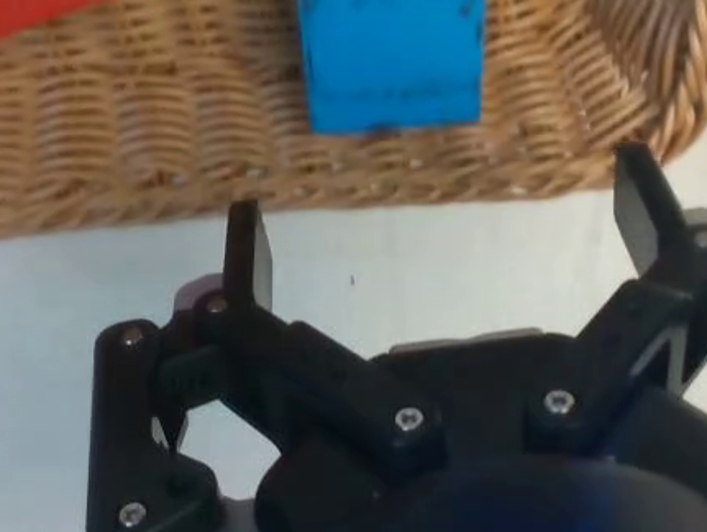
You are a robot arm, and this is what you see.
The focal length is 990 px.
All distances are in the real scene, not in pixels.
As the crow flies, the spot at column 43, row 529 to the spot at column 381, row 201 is 0.283 metres.
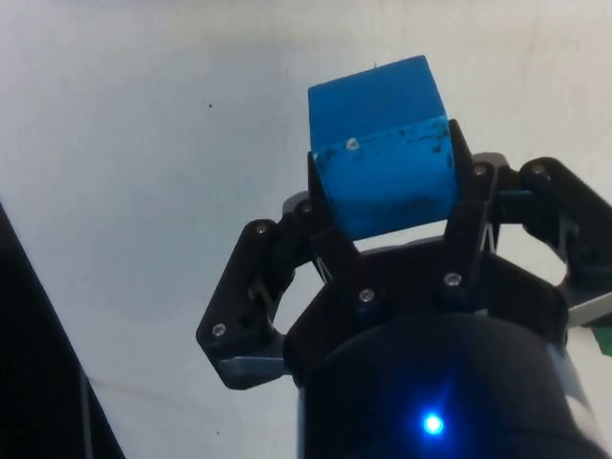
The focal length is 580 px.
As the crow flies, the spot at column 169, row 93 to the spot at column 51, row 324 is 0.279 metres.
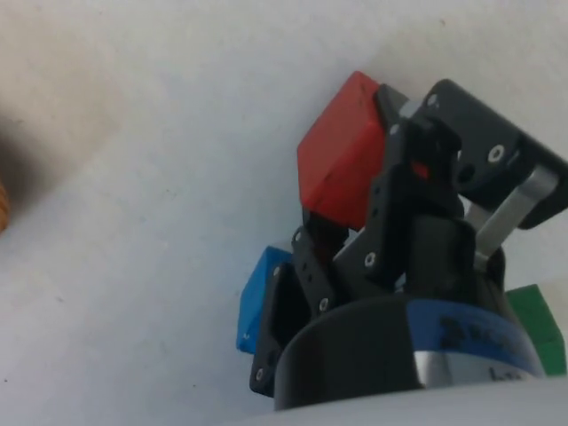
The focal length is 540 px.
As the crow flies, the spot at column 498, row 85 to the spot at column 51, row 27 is 0.225 metres.
